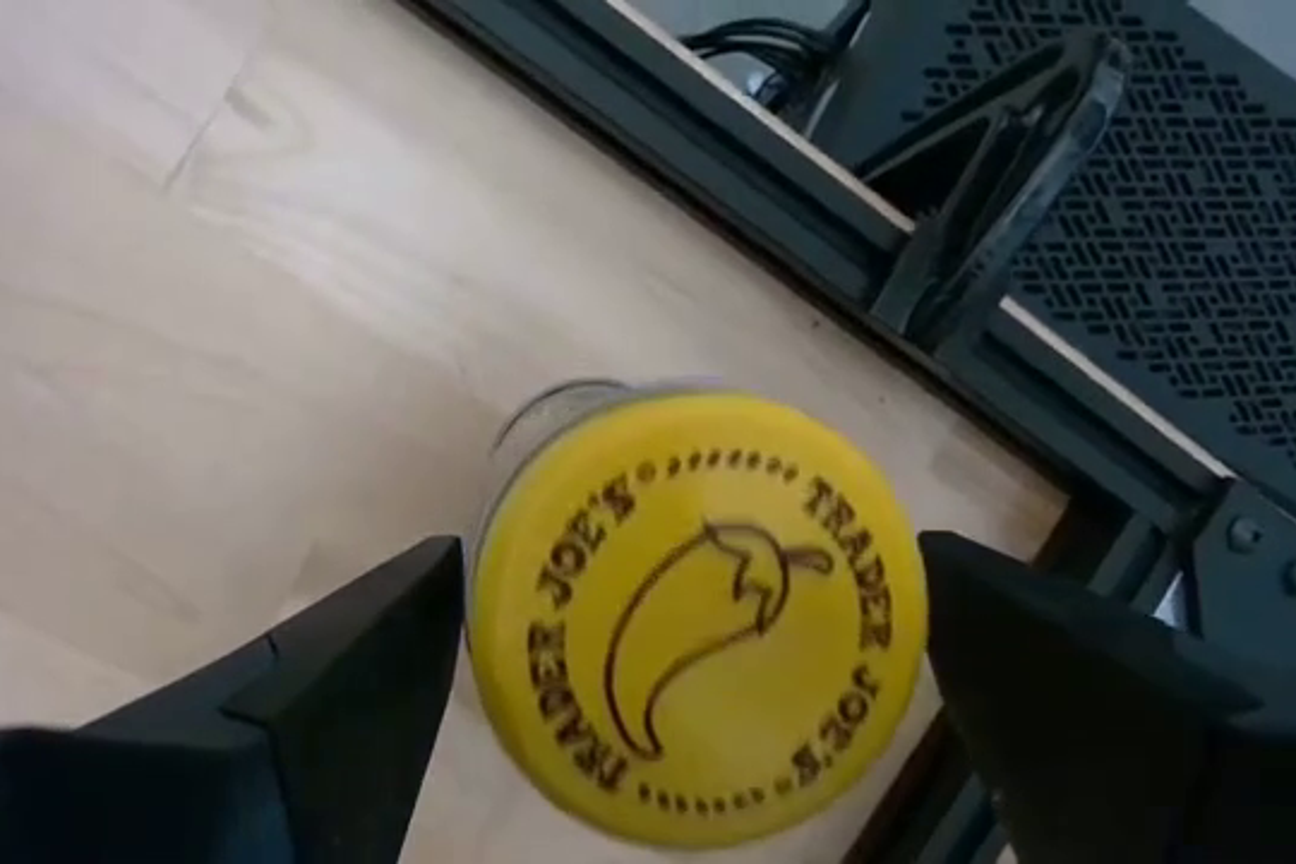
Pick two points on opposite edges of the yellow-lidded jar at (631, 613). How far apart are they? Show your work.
True size ≈ 4.9 cm
Edges: (469, 603), (924, 631)
Size in pixels = √((924 − 469)² + (631 − 603)²) = 456 px
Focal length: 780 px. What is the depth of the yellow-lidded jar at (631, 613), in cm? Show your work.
Distance = focal length × true size ÷ size in pixels = 780 × 4.9 ÷ 456 = 8.4 cm
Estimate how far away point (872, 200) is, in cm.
17.4
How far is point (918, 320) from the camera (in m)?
0.168
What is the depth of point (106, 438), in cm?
16.7
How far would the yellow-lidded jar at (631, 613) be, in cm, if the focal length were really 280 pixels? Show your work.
Distance = focal length × true size ÷ size in pixels = 280 × 4.9 ÷ 456 = 3.0 cm
